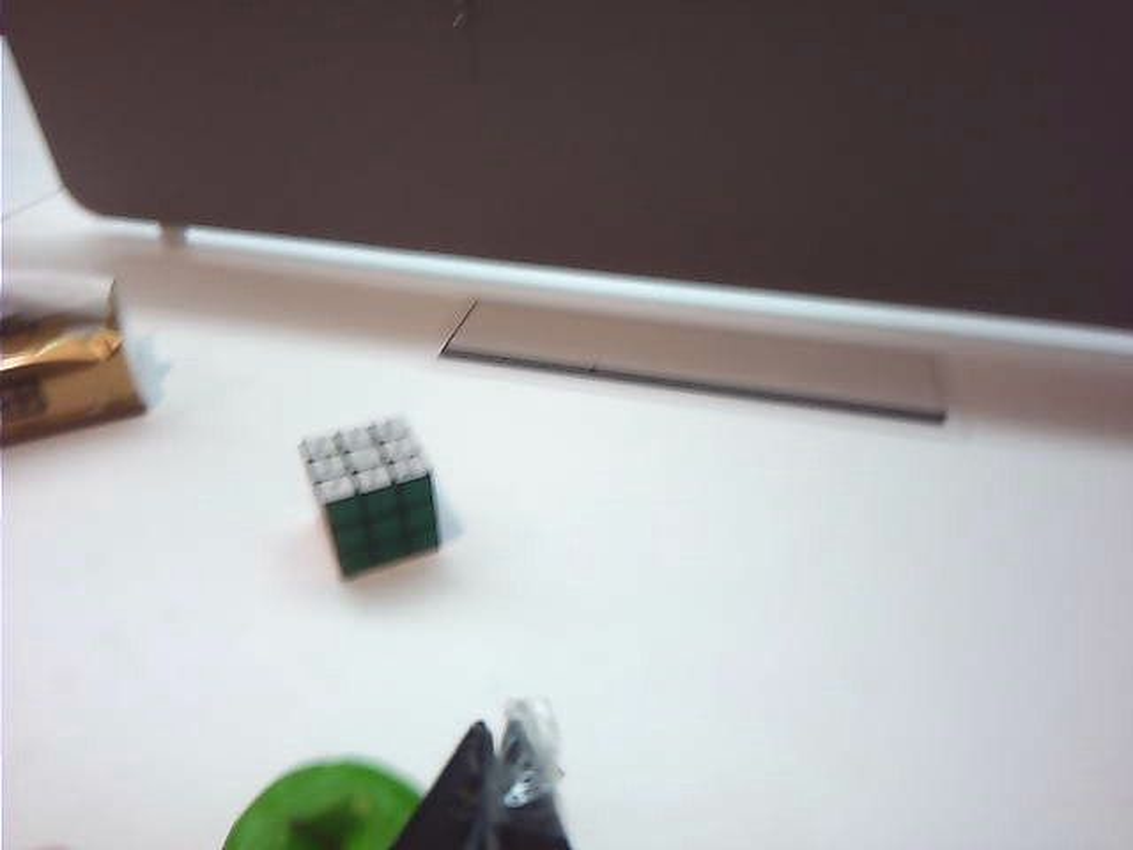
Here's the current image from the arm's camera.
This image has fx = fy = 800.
Please work out how wide the cube at x=374, y=498 is. 5.8cm
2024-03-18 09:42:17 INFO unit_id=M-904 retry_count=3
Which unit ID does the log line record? The log line records unit ID M-904.
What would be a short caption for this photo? Puzzle cube on a white tabletop
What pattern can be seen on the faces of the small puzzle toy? Its visible faces are divided into a three-by-three grid of squares.
Of the cube at x=374, y=498 and the object at x=328, y=817, which one is farther from the camera? the cube
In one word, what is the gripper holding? Nothing
what is distance between the object at x=328, y=817 and the cube at x=374, y=498 17.8cm
